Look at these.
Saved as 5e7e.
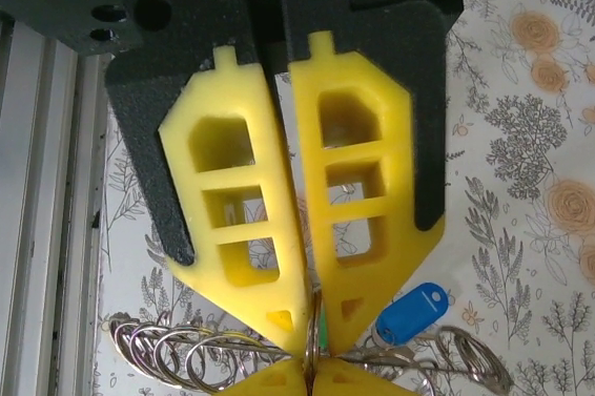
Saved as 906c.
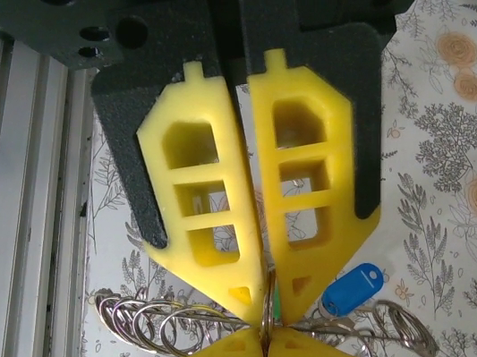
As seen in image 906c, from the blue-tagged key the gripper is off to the left.
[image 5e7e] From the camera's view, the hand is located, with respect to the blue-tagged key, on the left.
